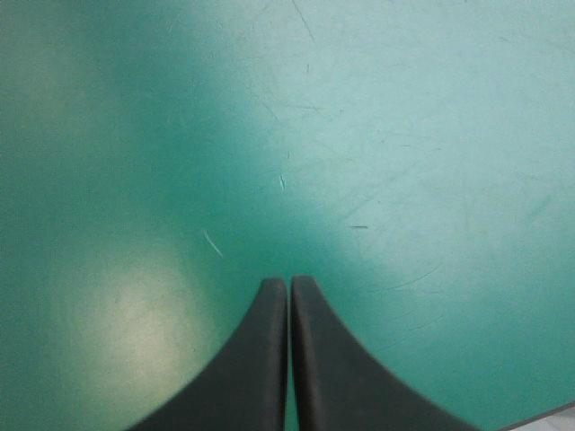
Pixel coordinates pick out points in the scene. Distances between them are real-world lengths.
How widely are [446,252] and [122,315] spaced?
188 millimetres

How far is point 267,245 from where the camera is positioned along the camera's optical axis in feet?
0.841

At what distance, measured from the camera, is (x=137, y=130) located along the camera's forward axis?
0.268 meters

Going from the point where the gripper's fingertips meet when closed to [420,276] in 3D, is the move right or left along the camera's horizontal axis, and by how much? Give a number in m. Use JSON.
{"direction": "right", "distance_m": 0.075}

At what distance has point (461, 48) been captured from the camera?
0.257 metres

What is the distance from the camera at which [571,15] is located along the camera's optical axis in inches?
9.99

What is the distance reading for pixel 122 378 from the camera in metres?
0.256

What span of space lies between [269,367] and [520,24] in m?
0.259

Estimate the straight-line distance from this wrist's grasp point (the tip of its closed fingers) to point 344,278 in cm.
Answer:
13.7

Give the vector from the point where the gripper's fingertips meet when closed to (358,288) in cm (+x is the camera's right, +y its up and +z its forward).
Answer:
(4.0, -2.2, 13.1)

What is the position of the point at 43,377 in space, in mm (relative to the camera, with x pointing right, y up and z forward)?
(-139, -107, 260)

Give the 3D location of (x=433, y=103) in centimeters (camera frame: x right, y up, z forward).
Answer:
(8.6, 5.2, 25.6)

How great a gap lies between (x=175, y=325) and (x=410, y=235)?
14.3 centimetres

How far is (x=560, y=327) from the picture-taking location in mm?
241

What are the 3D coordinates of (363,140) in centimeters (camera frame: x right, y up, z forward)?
(4.6, 3.1, 25.7)

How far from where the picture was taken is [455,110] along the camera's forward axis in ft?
0.835

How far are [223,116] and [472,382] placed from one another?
204mm

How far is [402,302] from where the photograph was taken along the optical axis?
0.248m

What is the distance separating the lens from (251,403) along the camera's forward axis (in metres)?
0.064

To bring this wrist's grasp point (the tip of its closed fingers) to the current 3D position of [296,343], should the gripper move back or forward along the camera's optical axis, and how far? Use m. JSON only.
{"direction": "back", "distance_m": 0.025}

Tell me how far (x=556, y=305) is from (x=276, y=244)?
0.155m

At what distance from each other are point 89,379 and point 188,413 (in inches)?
9.12
